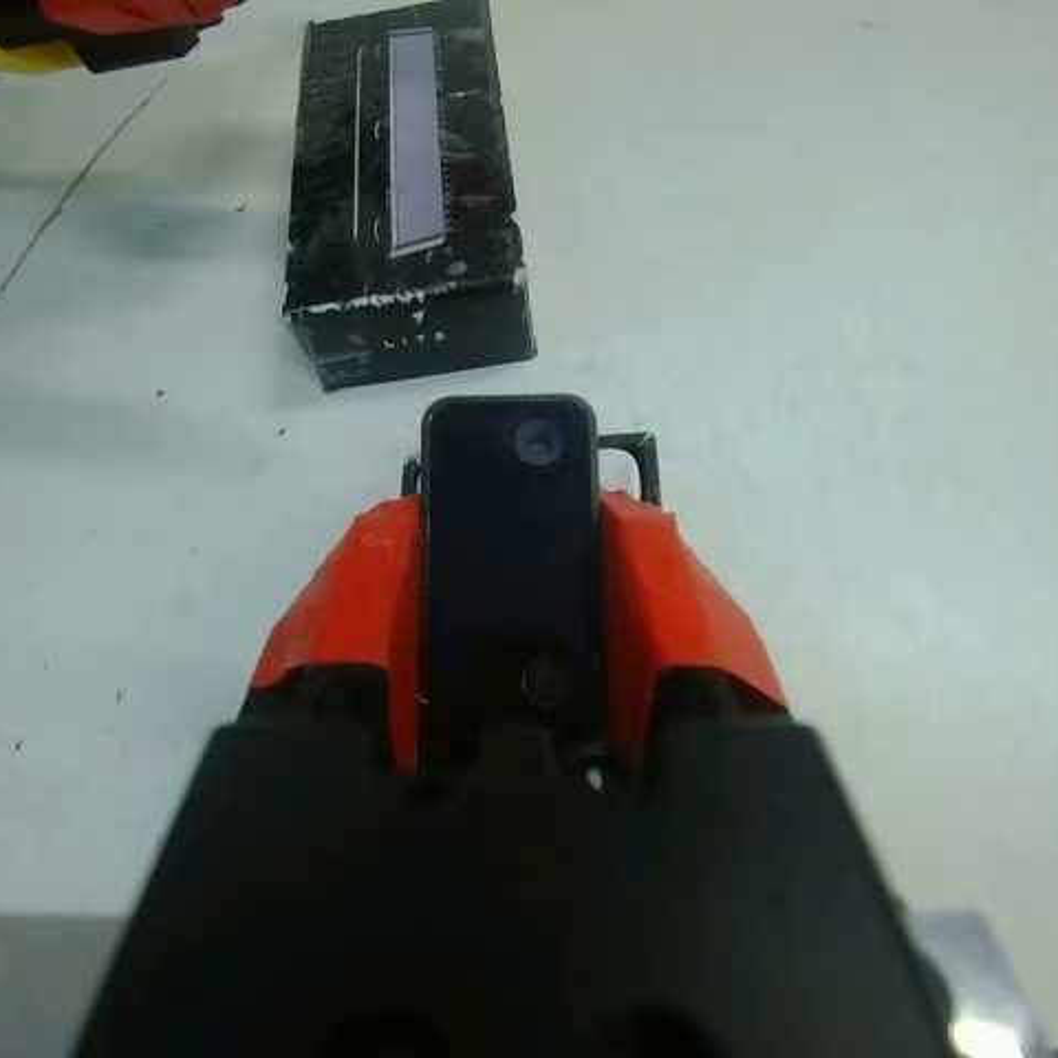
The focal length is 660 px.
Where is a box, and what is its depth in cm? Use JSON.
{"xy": [404, 274], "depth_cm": 15.0}
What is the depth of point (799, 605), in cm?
13.6
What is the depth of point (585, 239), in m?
0.184
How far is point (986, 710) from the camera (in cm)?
12.4
